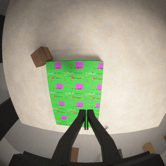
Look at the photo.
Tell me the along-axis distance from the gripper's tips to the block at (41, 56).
0.101 m
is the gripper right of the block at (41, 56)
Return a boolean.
true
